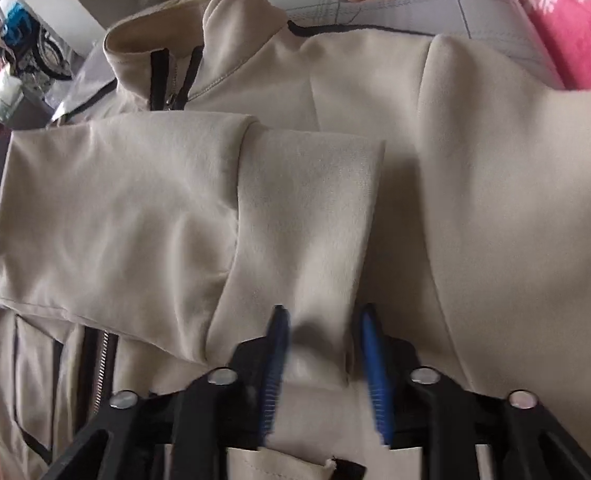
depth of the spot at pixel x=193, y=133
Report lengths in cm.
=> 15.7 centimeters
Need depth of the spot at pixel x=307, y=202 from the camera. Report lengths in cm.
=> 13.4 centimeters
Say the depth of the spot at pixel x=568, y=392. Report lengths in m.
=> 0.090 meters
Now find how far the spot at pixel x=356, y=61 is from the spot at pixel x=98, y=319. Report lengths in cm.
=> 24.7 centimeters
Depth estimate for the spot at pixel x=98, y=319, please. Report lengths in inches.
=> 7.3 inches
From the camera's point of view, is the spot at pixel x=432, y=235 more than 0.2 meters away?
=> No
